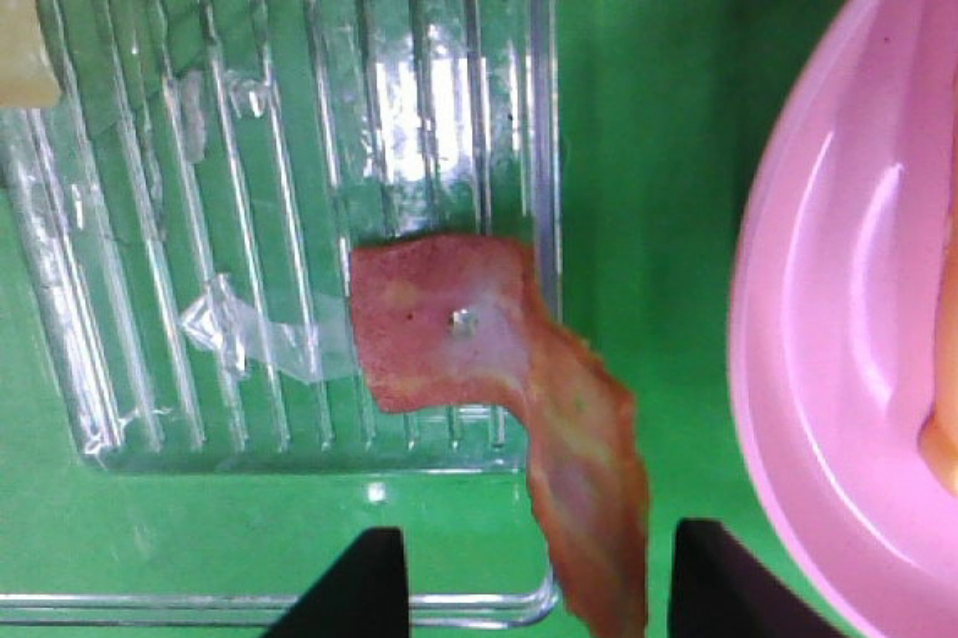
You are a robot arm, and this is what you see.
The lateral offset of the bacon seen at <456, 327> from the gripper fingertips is 17 mm to the left.
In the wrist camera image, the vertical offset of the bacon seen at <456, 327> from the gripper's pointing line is 12 mm up.
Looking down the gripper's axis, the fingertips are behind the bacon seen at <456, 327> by 82 mm.
